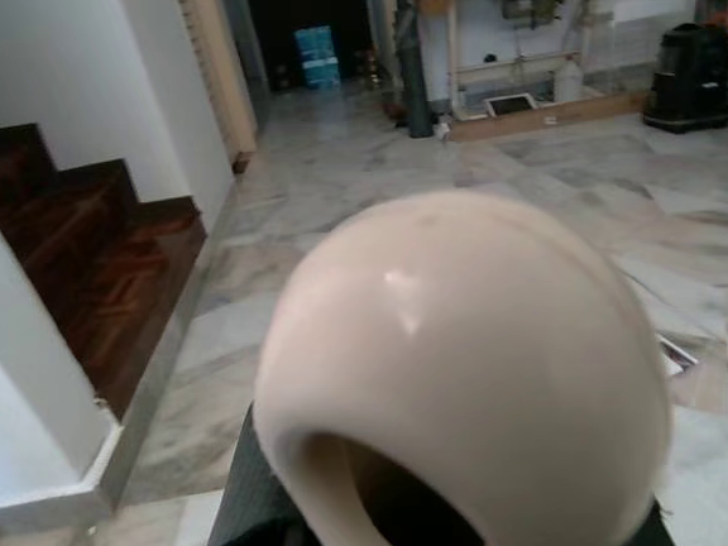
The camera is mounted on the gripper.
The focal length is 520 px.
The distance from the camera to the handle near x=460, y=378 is 2 inches.
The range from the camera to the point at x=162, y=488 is 40 inches.
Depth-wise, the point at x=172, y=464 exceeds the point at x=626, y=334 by 40 inches.
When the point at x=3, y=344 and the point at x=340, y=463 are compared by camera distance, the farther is the point at x=3, y=344.
